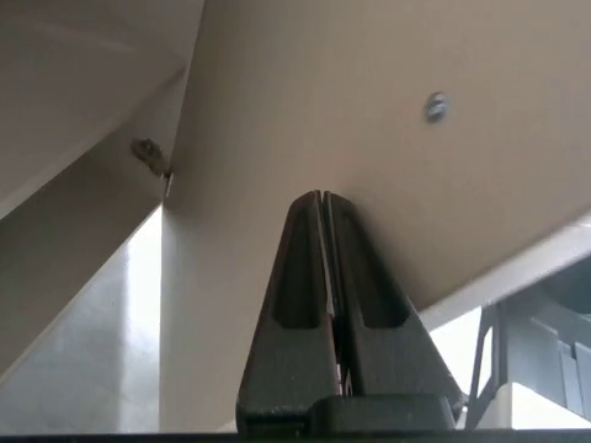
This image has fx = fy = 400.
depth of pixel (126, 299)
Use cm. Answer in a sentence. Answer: Measured from the camera, pixel (126, 299) is 67.9cm away.
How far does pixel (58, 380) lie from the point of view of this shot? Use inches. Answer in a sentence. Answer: Pixel (58, 380) lies at roughly 22.8in from the camera.
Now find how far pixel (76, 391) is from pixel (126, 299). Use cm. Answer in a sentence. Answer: The distance separating pixel (126, 299) and pixel (76, 391) is roughly 15.7cm.
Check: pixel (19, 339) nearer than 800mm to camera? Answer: yes
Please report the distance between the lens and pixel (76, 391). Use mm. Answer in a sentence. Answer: Along the camera's viewing axis, pixel (76, 391) is 582mm out.
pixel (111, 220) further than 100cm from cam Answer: no
